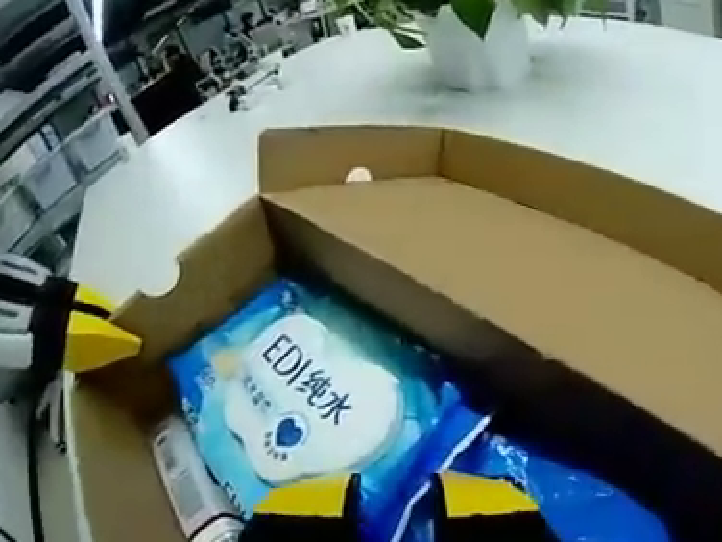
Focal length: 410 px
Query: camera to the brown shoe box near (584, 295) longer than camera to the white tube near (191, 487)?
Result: no
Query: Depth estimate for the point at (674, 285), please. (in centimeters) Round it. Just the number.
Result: 15
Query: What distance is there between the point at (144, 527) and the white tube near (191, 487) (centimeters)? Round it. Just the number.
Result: 4
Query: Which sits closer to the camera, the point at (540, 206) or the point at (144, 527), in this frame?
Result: point at (144, 527)
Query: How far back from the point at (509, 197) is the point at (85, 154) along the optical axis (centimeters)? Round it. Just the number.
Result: 143
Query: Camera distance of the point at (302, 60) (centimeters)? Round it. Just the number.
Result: 123
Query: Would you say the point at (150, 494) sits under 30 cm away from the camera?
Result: yes
